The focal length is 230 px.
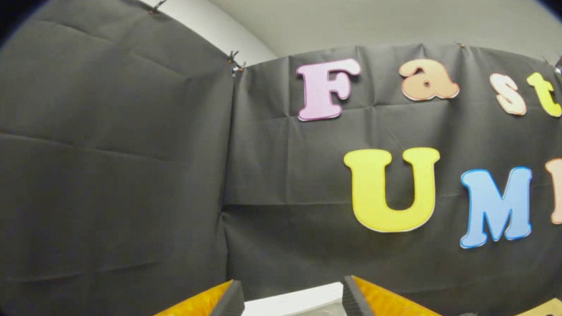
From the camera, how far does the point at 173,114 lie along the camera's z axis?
82.3 cm

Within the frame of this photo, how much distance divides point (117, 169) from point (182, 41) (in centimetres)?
74.6

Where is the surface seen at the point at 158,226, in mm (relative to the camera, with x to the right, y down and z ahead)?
(-426, 256, 666)

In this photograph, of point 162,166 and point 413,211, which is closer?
point 413,211

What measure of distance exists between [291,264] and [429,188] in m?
0.599

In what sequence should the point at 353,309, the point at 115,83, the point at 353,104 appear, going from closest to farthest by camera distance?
the point at 353,309 → the point at 115,83 → the point at 353,104

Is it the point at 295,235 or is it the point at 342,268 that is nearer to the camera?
the point at 342,268

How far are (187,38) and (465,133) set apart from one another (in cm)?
132.1

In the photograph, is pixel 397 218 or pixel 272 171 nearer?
pixel 397 218

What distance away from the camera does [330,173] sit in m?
0.833

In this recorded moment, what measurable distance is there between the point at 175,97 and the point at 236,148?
400 mm

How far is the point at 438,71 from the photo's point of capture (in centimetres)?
77.0

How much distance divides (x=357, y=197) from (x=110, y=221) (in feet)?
2.698

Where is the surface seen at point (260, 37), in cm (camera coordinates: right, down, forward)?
(-29.3, -187.5, 265.4)

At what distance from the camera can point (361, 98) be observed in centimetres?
89.4

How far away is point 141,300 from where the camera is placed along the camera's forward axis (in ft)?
1.615

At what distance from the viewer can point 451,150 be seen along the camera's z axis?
66.4 centimetres

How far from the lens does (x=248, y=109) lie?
114.1 centimetres

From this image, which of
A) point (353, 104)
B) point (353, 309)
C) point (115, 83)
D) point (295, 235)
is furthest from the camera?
point (353, 104)

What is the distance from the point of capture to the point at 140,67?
68.0 centimetres

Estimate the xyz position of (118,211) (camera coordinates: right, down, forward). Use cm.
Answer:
(-50.5, 16.7, 54.8)

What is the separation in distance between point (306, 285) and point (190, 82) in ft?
3.571

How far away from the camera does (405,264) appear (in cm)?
61.4
